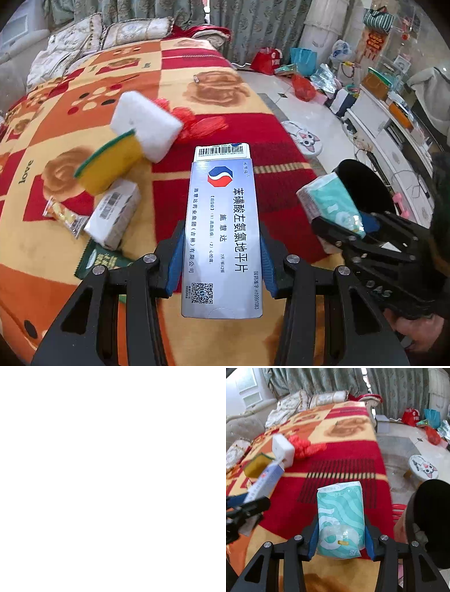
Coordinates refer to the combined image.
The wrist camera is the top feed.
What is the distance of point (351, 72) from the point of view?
123.9cm

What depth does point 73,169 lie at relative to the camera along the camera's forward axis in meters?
0.19

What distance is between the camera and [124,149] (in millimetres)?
128

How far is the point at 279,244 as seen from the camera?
0.09 m

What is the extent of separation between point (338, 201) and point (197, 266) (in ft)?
0.47

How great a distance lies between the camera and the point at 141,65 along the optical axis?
0.43 m

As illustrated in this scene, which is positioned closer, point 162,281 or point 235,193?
point 162,281

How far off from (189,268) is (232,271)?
0.03m

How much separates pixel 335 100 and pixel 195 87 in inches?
70.17

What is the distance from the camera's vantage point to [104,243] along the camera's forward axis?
127 mm

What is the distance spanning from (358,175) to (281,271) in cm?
39.9

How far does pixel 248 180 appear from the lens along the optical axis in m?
0.12

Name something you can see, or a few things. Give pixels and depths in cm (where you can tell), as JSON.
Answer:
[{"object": "yellow-green sponge", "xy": [108, 165], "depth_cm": 12.2}, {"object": "red crumpled bag", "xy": [200, 124], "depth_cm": 23.4}, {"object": "white sponge block", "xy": [145, 128], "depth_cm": 18.2}, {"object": "white carton", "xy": [113, 214], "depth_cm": 14.4}, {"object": "blue-white medicine box", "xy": [221, 225], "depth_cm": 10.5}, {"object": "patterned blanket", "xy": [65, 133]}]

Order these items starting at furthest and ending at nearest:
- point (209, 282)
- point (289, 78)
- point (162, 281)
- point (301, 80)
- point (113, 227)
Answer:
point (289, 78) > point (301, 80) > point (113, 227) > point (209, 282) > point (162, 281)

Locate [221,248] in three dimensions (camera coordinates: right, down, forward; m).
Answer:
(-0.002, 0.038, 0.097)

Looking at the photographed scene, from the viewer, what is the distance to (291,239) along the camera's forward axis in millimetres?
187

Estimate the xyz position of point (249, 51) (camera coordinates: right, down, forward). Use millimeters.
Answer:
(310, -1593, 1710)

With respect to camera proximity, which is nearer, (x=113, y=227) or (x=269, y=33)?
(x=113, y=227)
